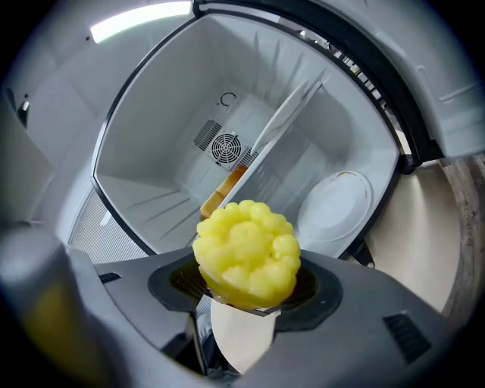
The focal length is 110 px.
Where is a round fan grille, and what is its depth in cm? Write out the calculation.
Position in the image: (226, 145)
Opposite edges: (226, 133), (226, 163)
Span in the image = 163 − 133 = 30 px
Actual span ≈ 8.0 cm
Distance from the camera = focal length × actual span / span in the image = 110 × 8.0 / 30 = 29.3 cm
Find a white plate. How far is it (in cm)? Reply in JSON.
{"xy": [336, 206], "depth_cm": 15.8}
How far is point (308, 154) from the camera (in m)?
0.282
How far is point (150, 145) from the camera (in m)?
0.208
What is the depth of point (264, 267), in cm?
5.6
